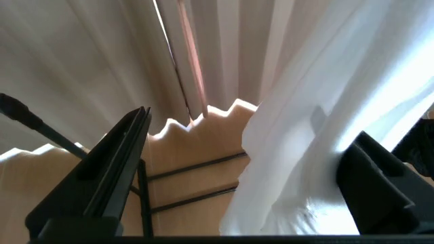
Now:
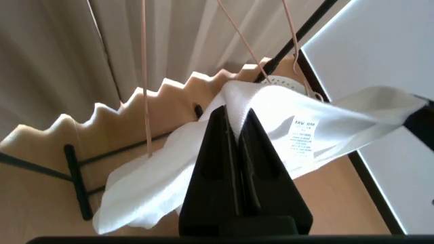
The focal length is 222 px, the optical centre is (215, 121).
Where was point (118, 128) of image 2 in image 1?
[187, 146]
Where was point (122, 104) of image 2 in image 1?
[192, 121]
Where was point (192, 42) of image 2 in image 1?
[263, 48]
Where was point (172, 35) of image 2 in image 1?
[241, 43]
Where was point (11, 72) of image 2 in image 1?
[99, 84]
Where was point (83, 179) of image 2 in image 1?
[149, 195]
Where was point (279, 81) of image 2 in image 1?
hidden
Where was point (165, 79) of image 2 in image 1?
[237, 100]
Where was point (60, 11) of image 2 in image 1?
[134, 19]
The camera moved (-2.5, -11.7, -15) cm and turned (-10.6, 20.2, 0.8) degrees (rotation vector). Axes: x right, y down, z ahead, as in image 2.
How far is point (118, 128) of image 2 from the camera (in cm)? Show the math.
Same point in image 1: (187, 146)
Lens distortion: small
Corrected for the turn = (187, 146) rotated by (10.6, -20.2, -0.8) degrees = (100, 106)
Shift in y = 106 - 128 = -22 px
Pixels from centre = 106 - 121 = -15 px
Depth = (focal length * move down - pixels from centre * move ahead) / shift = (222 * (-11.7) - (-15) * (-15)) / (-22) = (-2597.4 - 225) / (-22) = -2822.4 / (-22) = 128.3 cm
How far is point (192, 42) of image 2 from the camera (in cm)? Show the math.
Same point in image 1: (263, 48)
Lens distortion: small
Corrected for the turn = (263, 48) rotated by (10.6, -20.2, -0.8) degrees = (183, 0)
Shift in y = 0 - 42 = -42 px
Pixels from centre = 0 - 121 = -121 px
Depth = (focal length * move down - pixels from centre * move ahead) / shift = (222 * (-11.7) - (-121) * (-15)) / (-42) = (-2597.4 - 1815) / (-42) = -4412.4 / (-42) = 105.1 cm
